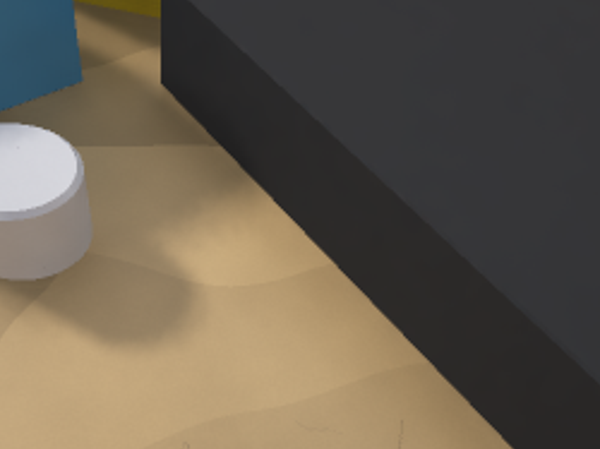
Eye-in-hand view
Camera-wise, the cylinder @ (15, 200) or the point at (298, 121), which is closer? The closer one is the cylinder @ (15, 200).
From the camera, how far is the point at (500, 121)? Approximately 172 mm.
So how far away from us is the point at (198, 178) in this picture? The point at (198, 178) sits about 186 mm away.
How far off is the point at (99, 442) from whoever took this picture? That's 124 mm.
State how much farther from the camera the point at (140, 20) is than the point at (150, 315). About 89 mm.
